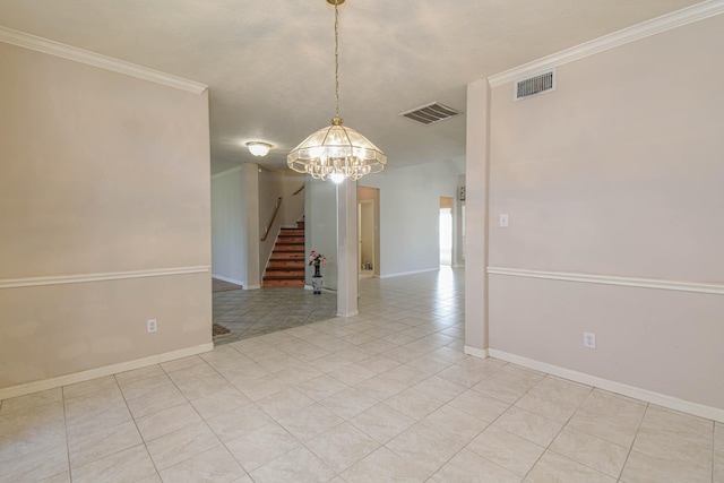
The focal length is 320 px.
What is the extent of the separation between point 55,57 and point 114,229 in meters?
1.41

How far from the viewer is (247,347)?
3.48m

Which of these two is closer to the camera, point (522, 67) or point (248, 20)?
point (248, 20)

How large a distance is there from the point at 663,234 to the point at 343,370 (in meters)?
2.69

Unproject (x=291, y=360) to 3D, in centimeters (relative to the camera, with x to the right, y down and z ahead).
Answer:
(-69, 116, 315)

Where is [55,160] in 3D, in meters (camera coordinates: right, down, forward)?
(-2.45, -0.65, 2.59)

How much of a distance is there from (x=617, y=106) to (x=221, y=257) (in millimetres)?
8257

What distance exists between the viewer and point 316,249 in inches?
278

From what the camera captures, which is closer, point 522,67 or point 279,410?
point 279,410

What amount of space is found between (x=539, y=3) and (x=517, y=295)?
7.46ft

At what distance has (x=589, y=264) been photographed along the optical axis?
2625 mm

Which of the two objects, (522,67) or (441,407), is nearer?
(441,407)

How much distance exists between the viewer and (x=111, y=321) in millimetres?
2824

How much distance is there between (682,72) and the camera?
221 centimetres

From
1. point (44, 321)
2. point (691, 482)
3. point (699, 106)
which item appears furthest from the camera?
point (44, 321)

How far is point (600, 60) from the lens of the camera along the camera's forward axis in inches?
99.7

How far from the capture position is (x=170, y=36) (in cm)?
243

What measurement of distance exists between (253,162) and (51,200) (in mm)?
4647

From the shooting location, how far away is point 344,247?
4.79 meters

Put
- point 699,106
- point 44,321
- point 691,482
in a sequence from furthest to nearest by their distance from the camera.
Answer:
point 44,321, point 699,106, point 691,482

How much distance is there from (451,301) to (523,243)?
9.71ft

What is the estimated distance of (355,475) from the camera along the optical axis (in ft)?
5.46

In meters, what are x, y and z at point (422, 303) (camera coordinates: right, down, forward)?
(1.05, 1.08, 5.59)
